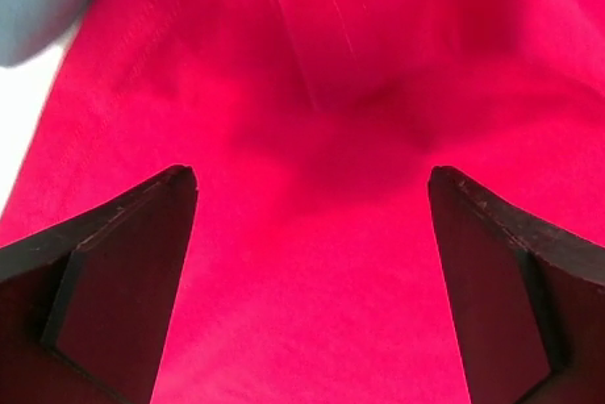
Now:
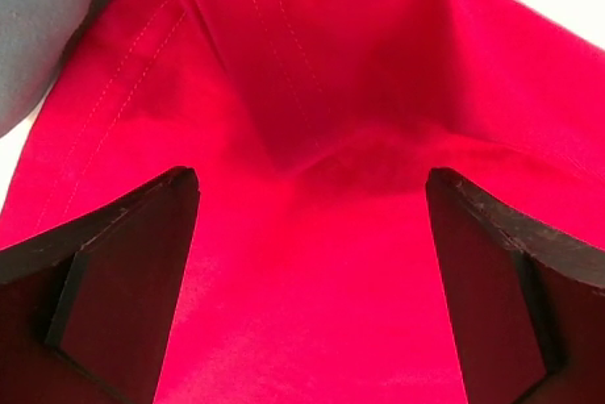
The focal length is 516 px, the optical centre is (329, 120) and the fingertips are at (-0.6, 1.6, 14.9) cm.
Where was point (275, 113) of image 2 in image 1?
[318, 42]
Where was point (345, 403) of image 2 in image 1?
[367, 369]
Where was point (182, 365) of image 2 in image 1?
[201, 317]
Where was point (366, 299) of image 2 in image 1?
[397, 258]
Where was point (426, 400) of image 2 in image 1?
[450, 369]
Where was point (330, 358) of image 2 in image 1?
[356, 320]
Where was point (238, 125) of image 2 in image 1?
[279, 57]
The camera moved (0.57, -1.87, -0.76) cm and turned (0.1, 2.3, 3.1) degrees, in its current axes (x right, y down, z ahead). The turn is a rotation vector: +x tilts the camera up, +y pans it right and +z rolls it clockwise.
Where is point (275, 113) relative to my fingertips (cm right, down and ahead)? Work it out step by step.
Same point in image 1: (318, 42)
Lens distortion: small
With the camera's turn undone = (318, 42) rotated by (-0.1, -2.3, -3.1) degrees = (293, 44)
Disparity in y = 44 - 113 = -69 px
Pixels from centre = 44 - 120 = -76 px
Depth = (focal length · move down - pixels from centre · move ahead) / disparity = (516 · (-1.87) - (-76) · (-0.76)) / (-69) = (-964.92 - 57.76) / (-69) = -1022.68 / (-69) = 14.8 cm
Right of the camera = (x - centre x) · depth / focal length = (275 - 329) · 14.8 / 516 = -1.5 cm
Down from the camera = (y - centre y) · depth / focal length = (113 - 120) · 14.8 / 516 = -0.2 cm
Offset = (right, down, depth) - fingertips = (-1.5, -0.2, 14.8) - (-0.6, 1.6, 14.9) = (-0.9, -1.8, -0.1) cm
Between the fingers? maybe
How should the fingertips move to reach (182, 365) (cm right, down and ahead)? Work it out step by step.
Same point in image 1: (201, 317)
Lens distortion: small
With the camera's turn undone = (201, 317) rotated by (-0.1, -2.3, -3.1) degrees = (190, 327)
Disparity in y = 327 - 365 = -38 px
Pixels from centre = 327 - 120 = 207 px
Depth = (focal length · move down - pixels from centre · move ahead) / disparity = (516 · (-1.87) - 207 · (-0.76)) / (-38) = (-964.92 - (-157.32)) / (-38) = -807.6 / (-38) = 21.3 cm
Right of the camera ≈ -6.2 cm
Down from the camera ≈ 10.2 cm
Offset = (right, down, depth) - fingertips = (-6.2, 10.2, 21.3) - (-0.6, 1.6, 14.9) = (-5.6, 8.6, 6.4) cm
Between the fingers? no
